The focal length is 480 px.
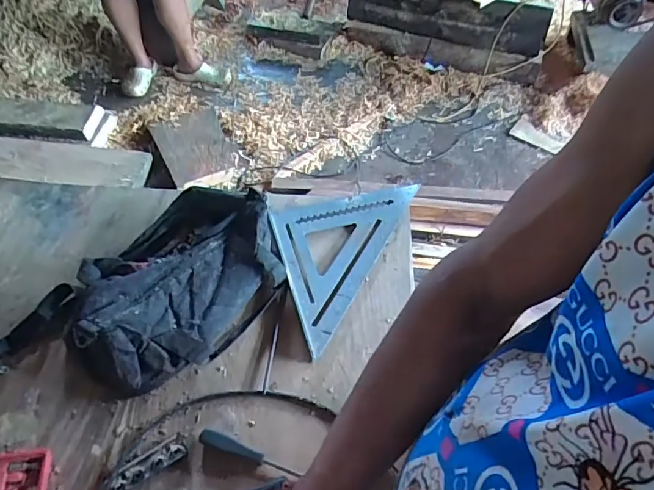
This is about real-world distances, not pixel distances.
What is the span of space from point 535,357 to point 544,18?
218.4 centimetres

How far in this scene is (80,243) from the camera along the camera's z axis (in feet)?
2.859

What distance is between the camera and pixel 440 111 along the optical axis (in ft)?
7.213

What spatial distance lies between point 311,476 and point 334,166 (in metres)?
1.695

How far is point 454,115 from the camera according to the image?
2.190m

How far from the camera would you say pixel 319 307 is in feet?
2.537

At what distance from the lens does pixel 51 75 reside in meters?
2.435

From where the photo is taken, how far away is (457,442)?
0.332 meters

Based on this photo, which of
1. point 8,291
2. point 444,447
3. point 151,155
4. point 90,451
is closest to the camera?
point 444,447

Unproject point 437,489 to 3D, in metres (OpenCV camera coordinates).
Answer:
(0.077, 0.169, 0.332)

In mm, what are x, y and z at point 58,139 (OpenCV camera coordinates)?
(-1104, -435, 2005)

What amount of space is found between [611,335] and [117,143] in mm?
2229

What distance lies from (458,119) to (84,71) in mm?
1906

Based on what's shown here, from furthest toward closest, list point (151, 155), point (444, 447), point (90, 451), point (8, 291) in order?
point (151, 155) > point (8, 291) > point (90, 451) > point (444, 447)

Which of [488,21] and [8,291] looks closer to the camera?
[8,291]

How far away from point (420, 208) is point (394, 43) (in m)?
1.025

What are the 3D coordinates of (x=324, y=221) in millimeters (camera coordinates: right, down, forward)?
(-4, -44, 886)

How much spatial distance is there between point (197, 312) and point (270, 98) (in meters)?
1.783

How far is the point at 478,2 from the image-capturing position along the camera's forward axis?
80.41 inches

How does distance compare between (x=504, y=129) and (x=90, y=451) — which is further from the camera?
(x=504, y=129)

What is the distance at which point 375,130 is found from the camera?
2.145 m

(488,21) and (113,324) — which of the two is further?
(488,21)

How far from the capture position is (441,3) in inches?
82.24
